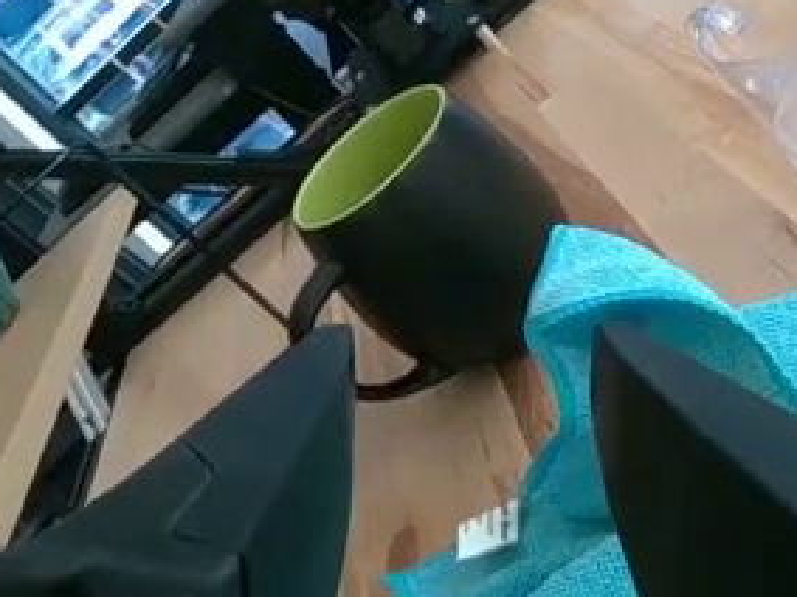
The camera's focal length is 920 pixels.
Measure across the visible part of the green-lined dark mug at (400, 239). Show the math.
True span: about 12.8 cm
Opposite edges: (319, 164), (522, 350)
Apparent span = sqrt((522 - 319)^2 + (350 - 164)^2) = 275 px
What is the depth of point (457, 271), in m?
0.367
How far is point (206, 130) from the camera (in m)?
1.155
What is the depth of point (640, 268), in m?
0.248
